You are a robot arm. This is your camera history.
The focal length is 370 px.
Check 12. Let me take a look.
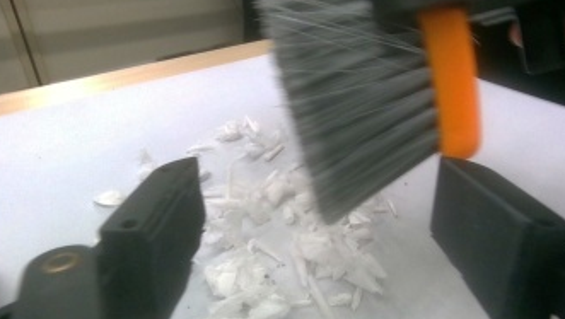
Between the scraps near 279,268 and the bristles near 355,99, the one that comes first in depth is the bristles.
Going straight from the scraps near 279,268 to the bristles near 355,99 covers 136 mm.
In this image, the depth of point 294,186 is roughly 277 mm.
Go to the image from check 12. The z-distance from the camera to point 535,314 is 73 mm.
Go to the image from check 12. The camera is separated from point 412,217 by 269 mm.
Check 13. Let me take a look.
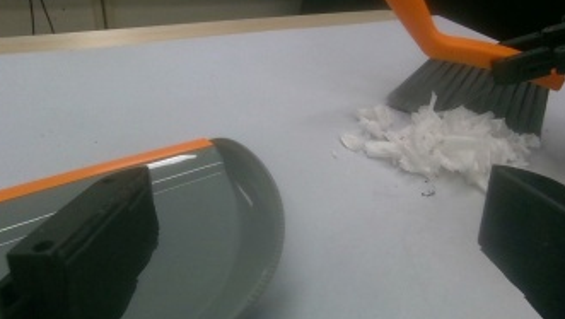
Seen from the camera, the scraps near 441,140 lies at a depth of 308 mm.
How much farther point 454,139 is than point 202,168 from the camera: 59 mm.
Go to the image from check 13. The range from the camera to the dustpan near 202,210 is 219 mm.
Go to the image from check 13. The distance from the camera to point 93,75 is 326 mm.
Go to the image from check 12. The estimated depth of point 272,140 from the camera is 341 mm.
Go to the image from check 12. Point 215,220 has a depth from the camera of 245 mm.
